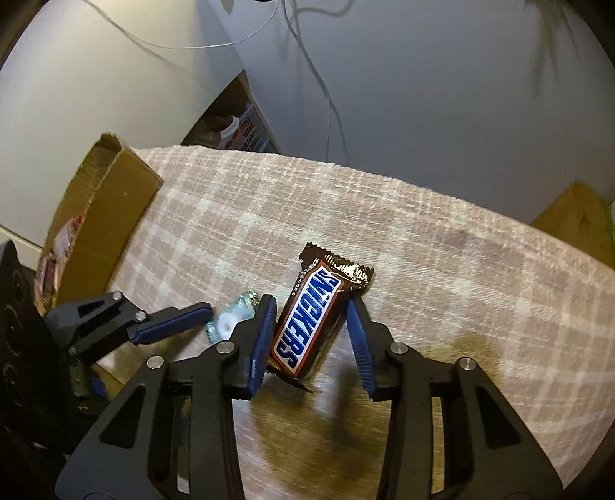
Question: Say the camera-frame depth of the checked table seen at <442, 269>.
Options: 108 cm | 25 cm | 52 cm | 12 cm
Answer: 12 cm

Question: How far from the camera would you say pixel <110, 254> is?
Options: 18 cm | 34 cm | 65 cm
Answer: 18 cm

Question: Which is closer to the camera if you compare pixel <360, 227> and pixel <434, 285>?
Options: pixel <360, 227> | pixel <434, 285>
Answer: pixel <434, 285>

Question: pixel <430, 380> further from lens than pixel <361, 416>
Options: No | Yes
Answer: No

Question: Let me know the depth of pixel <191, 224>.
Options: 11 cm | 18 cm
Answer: 18 cm

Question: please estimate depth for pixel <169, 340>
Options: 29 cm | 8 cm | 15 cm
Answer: 15 cm

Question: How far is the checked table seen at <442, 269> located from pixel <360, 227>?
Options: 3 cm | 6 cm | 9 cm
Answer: 6 cm

